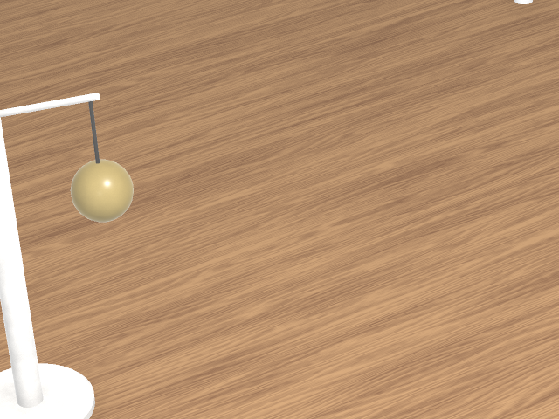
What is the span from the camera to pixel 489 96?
2270 mm

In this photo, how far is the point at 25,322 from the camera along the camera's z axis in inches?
65.37

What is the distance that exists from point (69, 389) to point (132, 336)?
4.87 inches

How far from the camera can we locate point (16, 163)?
2176 mm

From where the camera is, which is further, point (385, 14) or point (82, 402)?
point (385, 14)

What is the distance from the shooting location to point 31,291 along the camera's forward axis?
191.8 cm

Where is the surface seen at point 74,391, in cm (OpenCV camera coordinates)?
(-20.9, 18.5, 172.8)

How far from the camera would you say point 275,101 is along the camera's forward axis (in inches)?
90.07

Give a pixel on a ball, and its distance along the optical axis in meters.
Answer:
(101, 190), 1.507 meters

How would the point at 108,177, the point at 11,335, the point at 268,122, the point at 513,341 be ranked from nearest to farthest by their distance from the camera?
1. the point at 108,177
2. the point at 11,335
3. the point at 513,341
4. the point at 268,122

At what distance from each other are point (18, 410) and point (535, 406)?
0.518 meters

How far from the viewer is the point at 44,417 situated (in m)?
1.693

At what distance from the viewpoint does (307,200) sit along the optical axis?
6.758 ft

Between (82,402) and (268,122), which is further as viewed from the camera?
(268,122)

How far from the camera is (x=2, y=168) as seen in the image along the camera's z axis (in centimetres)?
157.1

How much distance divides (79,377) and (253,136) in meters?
0.558

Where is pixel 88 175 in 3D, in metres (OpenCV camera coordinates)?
(-0.170, -0.030, 1.512)

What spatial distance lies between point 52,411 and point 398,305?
1.317 feet
